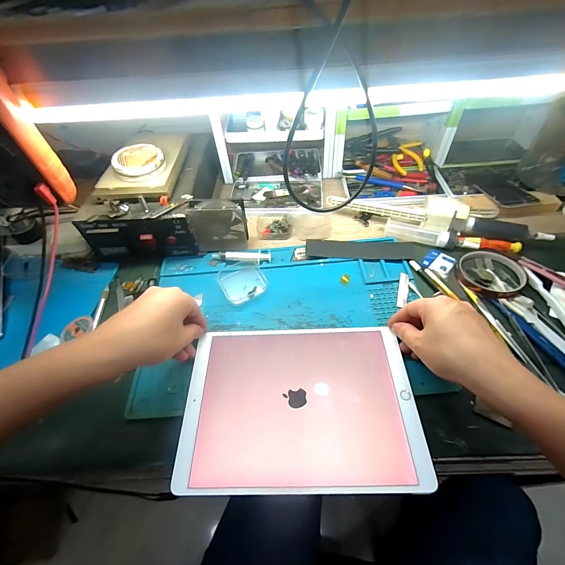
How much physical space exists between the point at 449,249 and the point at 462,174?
8.40 inches

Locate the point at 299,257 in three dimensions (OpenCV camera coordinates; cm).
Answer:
(2.7, -4.0, 46.4)

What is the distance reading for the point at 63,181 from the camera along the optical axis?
0.34 meters

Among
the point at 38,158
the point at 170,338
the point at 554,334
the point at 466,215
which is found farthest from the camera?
the point at 466,215

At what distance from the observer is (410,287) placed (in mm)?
415

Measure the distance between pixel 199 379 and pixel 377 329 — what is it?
22.6 centimetres

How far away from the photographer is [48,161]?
32.4cm

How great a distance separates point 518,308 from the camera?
37.4 cm

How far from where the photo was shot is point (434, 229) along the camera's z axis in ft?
1.52

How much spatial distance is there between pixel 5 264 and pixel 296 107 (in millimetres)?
552

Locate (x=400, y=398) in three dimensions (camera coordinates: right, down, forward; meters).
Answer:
(0.128, 0.125, 0.317)

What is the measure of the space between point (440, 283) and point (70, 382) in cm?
43.2

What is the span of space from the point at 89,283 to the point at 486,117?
0.86 meters

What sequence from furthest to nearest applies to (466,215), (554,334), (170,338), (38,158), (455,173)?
(455,173), (466,215), (554,334), (38,158), (170,338)

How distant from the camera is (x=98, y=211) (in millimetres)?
420

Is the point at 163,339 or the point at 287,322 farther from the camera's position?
the point at 287,322

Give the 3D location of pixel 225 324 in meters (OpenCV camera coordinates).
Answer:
(-0.077, 0.058, 0.396)

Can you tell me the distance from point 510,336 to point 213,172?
0.54 m

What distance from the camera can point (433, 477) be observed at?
26.9 cm

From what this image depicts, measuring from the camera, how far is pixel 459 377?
24.9 centimetres

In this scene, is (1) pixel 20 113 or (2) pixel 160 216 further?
(2) pixel 160 216

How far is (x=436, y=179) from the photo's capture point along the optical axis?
555 millimetres

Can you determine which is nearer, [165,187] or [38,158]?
[38,158]
